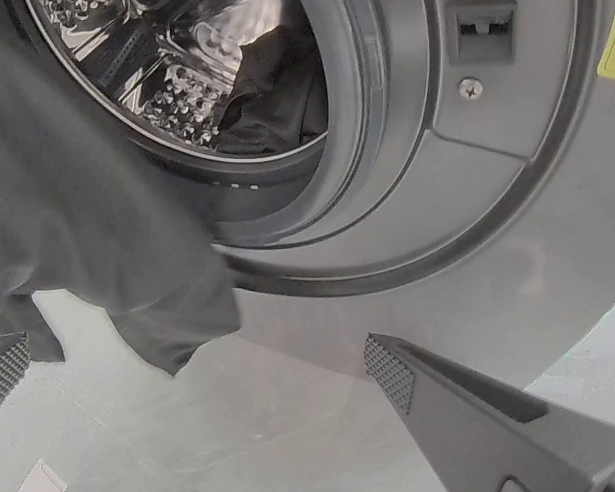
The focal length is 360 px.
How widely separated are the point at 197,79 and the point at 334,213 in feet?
1.274

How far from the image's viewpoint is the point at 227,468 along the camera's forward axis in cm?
46.1

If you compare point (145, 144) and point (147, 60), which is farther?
point (147, 60)

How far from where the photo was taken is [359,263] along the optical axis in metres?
0.245

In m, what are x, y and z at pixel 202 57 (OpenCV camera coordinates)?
(-0.145, -0.278, 0.470)

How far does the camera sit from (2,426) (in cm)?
50.9

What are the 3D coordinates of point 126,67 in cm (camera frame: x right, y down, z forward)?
(-23.2, -23.5, 39.4)

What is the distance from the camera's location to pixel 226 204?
28.7cm

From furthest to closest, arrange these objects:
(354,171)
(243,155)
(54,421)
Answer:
(54,421) > (243,155) > (354,171)

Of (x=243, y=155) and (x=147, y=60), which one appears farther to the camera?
(x=147, y=60)

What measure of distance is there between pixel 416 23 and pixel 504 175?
7.1 centimetres

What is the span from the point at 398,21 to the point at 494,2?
0.031m

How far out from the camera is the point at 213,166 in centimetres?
31.7

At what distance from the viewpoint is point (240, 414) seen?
0.501 metres

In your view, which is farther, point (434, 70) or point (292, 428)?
point (292, 428)

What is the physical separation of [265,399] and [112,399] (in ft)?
0.839

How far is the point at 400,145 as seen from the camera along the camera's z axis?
151 millimetres

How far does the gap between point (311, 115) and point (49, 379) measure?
2.159 ft

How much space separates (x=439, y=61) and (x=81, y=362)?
702 millimetres

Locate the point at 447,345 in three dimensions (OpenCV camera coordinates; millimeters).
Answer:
(115, 82, 303)

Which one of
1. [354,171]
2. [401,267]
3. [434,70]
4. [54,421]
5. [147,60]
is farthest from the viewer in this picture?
[54,421]

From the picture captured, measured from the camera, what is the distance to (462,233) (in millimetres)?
182

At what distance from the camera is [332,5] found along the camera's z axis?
101 mm
